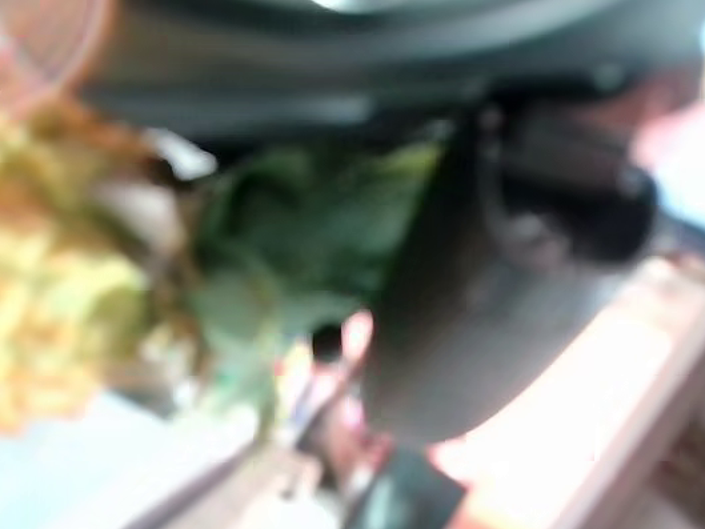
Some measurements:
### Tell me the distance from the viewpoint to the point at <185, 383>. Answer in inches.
Roughly 3.6 inches from the viewpoint.

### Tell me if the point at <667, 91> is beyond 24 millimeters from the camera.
Yep

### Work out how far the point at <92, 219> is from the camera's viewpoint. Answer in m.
The depth is 0.085 meters.

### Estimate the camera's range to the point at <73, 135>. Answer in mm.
Roughly 87 millimeters from the viewpoint.

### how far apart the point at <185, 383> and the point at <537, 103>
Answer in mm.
Roughly 88 millimeters in a straight line.

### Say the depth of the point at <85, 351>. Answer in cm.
Maybe 8.4 centimeters.

